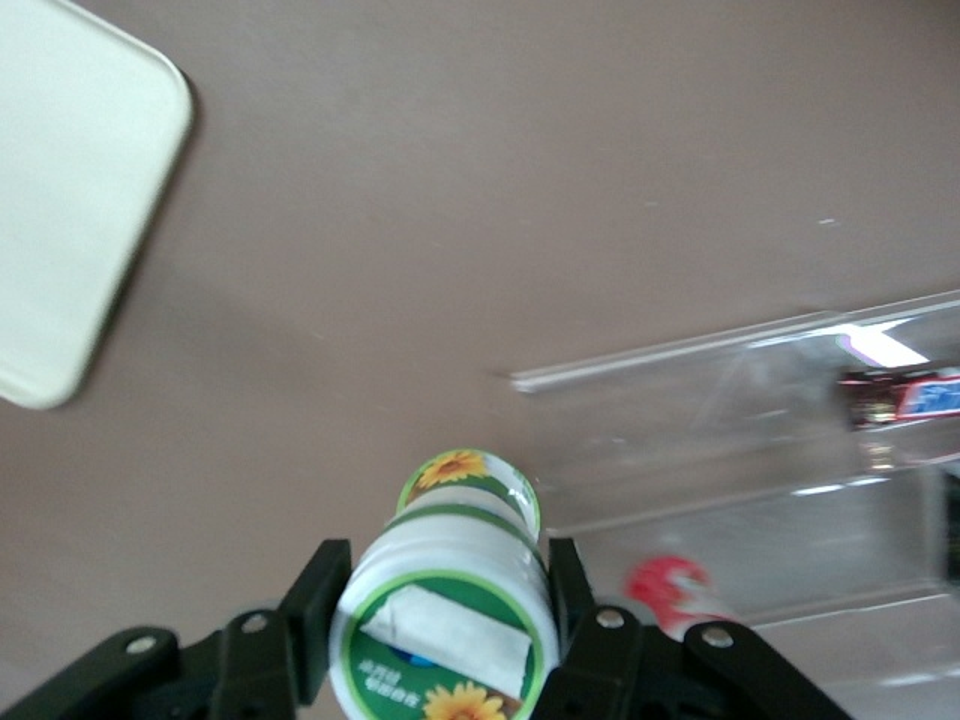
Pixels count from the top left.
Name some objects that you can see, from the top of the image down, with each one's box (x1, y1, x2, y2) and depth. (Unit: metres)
white rectangular tray: [0, 0, 192, 408], 0.384 m
clear plastic container: [512, 292, 960, 718], 0.418 m

